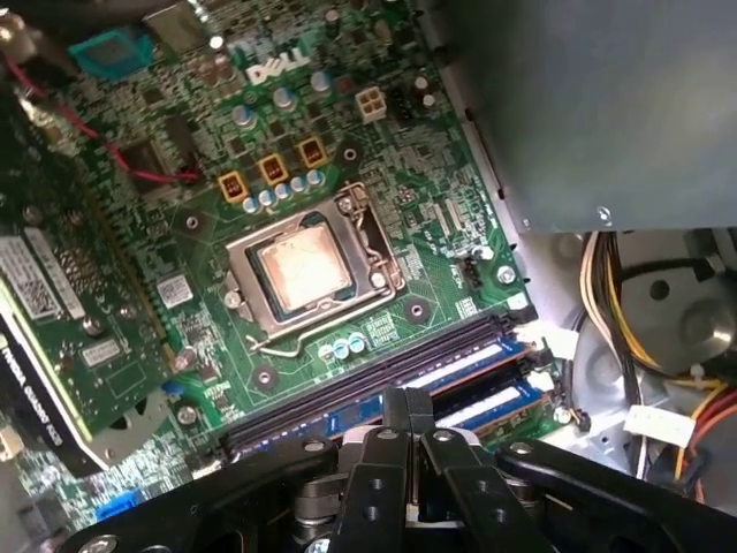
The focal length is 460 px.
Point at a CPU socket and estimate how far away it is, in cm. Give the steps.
Location: (320, 267)
Opposite edges: (238, 311), (386, 238)
Span in pixels = sqrt((386 - 238)^2 + (311 - 238)^2) = 165 px
Physical span ≈ 7.2 cm
Distance from the camera = focal length * physical span / span in pixels = 460 * 7.2 / 165 = 20.1 cm
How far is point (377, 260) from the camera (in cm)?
20.0
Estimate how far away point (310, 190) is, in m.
0.197
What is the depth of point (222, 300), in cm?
20.1
